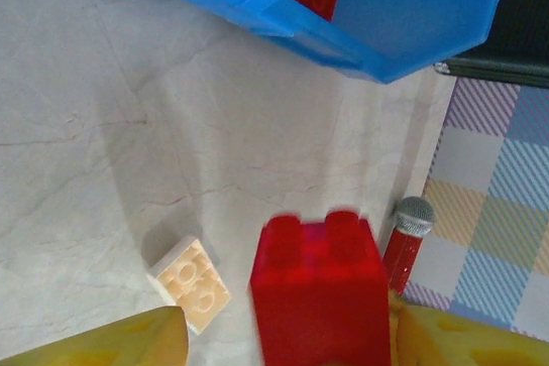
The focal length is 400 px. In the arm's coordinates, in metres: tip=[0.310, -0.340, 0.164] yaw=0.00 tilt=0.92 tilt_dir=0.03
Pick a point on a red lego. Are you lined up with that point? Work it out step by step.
Red lego: at (319, 281)
Going straight down, the gripper lands at: (31, 179)
Error right in the image ≈ 0.001 m
Error up in the image ≈ 0.017 m (as if seen from straight overhead; perspective puts the point's pixel below the landing spot)
Image right, in the arm's axes = (cos(yaw), sin(yaw)) = (cos(0.00), sin(0.00)) = (1.000, 0.000)
Image up, in the arm's axes = (-sin(yaw), cos(yaw)) = (0.000, 1.000)
Move = error right · image right + error up · image up = 0.001 · (1.000, 0.000) + 0.017 · (0.000, 1.000) = (0.001, 0.017) m
Goal = tip + move = (0.310, -0.340) + (0.001, 0.017) = (0.311, -0.323) m
Distance to move = √(0.001² + 0.017²) = 0.017 m
Lined up (within 0.02 m)? 0.017 < 0.02, so yes
